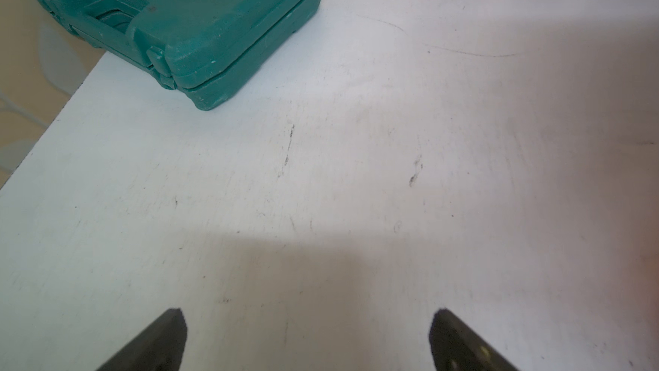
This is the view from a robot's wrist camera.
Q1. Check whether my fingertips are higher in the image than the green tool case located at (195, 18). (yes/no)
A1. No.

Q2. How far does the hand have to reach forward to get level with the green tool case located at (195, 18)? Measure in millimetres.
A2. 156 mm more.

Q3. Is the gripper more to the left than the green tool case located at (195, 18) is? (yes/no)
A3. no

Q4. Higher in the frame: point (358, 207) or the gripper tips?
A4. In the frame, point (358, 207) appears higher than the gripper tips.

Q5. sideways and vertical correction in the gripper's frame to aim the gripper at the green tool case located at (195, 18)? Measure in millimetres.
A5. It's 85 mm to the left and 104 mm up in the gripper's frame.

